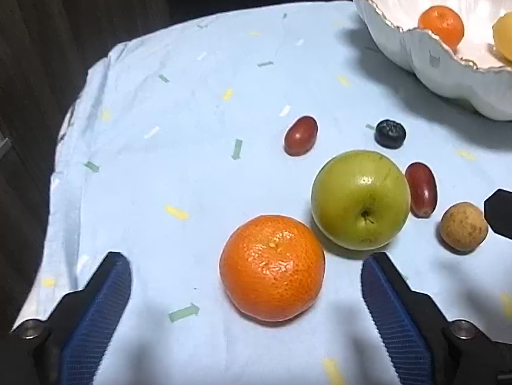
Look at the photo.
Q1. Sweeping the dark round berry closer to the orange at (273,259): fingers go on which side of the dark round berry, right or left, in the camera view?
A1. Right

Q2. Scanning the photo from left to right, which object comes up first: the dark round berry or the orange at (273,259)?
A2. The orange

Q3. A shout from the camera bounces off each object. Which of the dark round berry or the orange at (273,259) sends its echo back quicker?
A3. The orange

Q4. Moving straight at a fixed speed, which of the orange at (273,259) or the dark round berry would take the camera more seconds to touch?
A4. The dark round berry

